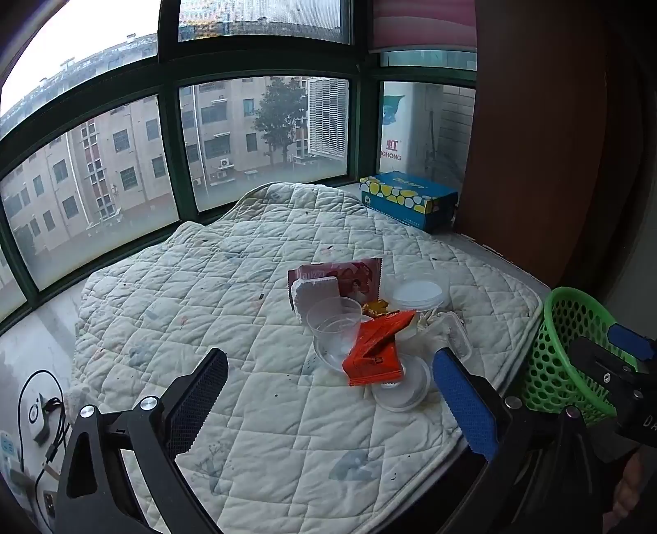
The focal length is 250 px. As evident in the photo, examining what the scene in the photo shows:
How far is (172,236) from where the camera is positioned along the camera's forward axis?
0.554 m

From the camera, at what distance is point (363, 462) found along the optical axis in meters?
0.200

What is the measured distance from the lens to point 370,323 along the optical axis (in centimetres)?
31.6

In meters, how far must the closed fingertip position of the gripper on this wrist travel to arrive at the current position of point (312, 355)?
0.189

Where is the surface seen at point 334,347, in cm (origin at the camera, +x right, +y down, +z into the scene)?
(0.8, 8.6, 31.2)

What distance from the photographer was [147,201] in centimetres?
53.8

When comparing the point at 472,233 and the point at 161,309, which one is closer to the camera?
the point at 161,309

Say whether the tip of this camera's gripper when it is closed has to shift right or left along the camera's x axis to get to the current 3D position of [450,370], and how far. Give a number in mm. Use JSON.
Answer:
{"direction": "right", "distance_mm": 51}

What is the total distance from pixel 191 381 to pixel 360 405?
0.220 m

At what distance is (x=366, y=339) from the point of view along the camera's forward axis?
276 millimetres

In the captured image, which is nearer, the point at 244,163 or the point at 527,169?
the point at 527,169

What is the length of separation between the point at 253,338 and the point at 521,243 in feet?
1.827

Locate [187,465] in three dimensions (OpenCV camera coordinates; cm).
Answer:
(-14.9, 19.8, 18.3)

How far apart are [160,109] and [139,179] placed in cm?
19.4

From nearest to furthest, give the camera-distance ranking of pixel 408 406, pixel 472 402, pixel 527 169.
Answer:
pixel 472 402 < pixel 408 406 < pixel 527 169

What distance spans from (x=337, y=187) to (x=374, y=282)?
1.963ft

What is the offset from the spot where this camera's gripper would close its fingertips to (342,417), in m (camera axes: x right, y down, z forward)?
(0.016, 0.113, 0.112)

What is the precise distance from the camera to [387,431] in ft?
0.739

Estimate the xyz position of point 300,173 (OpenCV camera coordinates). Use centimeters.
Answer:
(-9.3, -35.9, 79.9)

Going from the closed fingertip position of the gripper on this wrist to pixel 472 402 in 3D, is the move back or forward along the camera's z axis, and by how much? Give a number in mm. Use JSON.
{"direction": "back", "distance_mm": 59}

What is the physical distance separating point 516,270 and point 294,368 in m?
0.502

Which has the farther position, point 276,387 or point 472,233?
point 472,233

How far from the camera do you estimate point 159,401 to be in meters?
0.065

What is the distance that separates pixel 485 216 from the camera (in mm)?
484

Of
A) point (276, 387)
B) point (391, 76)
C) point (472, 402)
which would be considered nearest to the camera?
point (472, 402)

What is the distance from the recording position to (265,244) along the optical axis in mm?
527

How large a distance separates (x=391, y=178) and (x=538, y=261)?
44.9 centimetres
